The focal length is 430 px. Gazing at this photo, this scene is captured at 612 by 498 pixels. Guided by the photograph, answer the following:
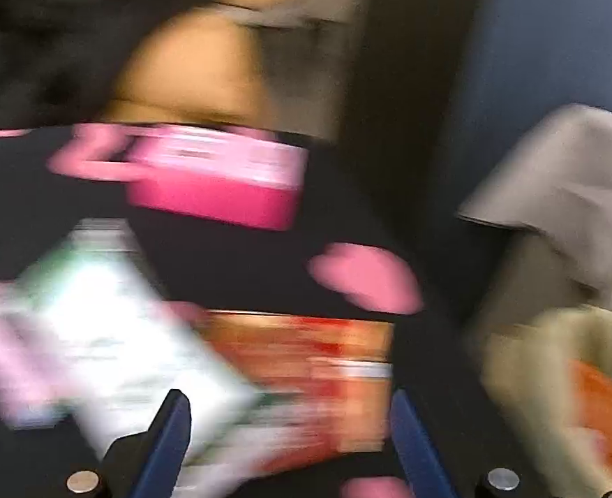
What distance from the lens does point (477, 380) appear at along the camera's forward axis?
26.3cm

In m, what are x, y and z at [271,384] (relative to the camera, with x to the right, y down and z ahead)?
(-0.016, 0.062, 0.190)

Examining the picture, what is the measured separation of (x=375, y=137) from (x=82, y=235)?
51.6 cm

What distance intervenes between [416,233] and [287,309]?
32.6 cm

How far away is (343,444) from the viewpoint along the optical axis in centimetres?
19.4

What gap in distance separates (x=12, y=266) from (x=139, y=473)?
24.5 centimetres

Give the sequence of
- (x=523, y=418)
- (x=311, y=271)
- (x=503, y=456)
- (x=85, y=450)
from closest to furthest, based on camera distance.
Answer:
(x=85, y=450) → (x=503, y=456) → (x=523, y=418) → (x=311, y=271)

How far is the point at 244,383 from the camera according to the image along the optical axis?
180 mm

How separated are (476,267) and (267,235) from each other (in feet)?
1.299

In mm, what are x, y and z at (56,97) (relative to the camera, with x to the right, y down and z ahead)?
(-317, -205, 464)

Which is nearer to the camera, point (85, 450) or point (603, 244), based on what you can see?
point (85, 450)

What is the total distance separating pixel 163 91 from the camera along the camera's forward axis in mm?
497

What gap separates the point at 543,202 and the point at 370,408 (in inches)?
16.68

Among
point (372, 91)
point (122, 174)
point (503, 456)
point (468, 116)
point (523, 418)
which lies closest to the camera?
point (503, 456)

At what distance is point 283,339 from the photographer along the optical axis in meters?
0.212

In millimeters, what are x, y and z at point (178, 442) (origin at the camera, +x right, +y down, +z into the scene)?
(-31, 47, 94)

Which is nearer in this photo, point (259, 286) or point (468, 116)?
point (259, 286)

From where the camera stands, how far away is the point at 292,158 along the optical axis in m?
0.454

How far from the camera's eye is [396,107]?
1.990ft

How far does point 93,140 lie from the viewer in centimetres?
39.7

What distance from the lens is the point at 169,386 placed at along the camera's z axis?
16.1 cm

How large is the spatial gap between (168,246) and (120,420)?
0.549ft

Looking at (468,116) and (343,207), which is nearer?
(343,207)
